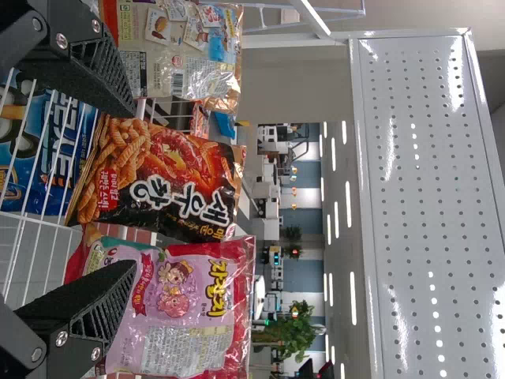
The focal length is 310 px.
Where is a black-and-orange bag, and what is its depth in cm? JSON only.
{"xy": [170, 169], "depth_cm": 37.0}
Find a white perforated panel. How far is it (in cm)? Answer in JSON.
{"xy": [431, 206], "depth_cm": 41.1}
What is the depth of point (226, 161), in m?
0.399
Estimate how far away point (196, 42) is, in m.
0.429
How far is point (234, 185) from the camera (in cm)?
39.7
